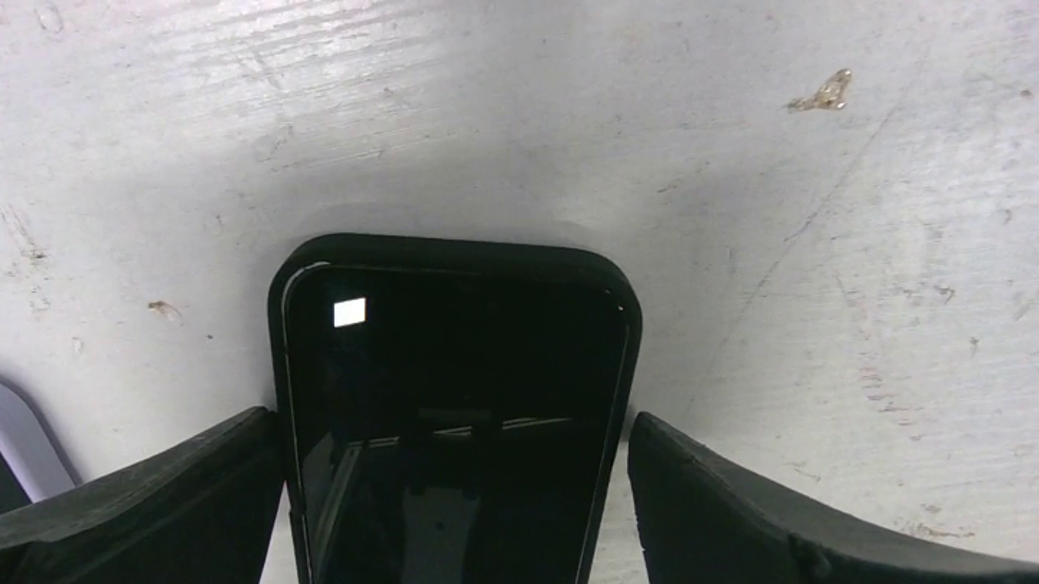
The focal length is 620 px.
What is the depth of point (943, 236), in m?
0.126
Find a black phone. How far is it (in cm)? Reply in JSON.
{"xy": [457, 343], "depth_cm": 13.0}
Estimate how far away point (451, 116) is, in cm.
11.7
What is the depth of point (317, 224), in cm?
12.8
